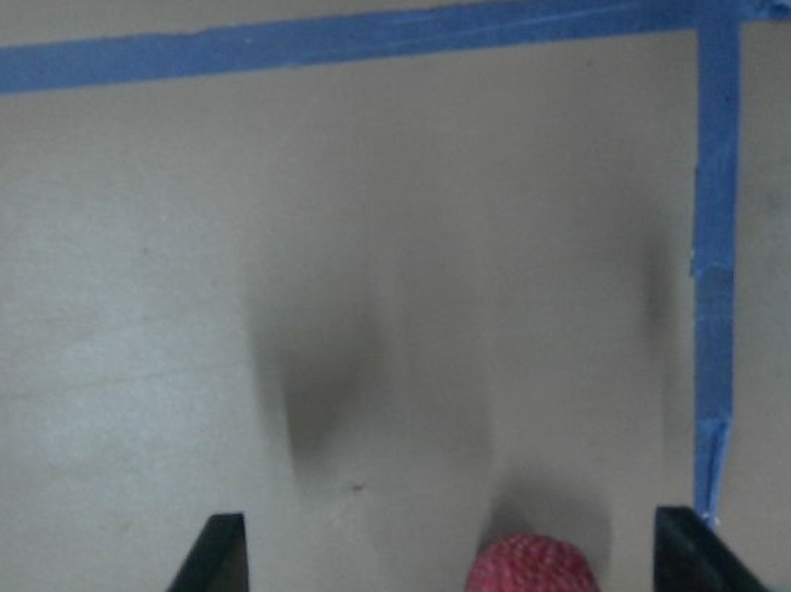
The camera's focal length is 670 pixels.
Looking at the gripper, is the strawberry off to its left or its right? -> right
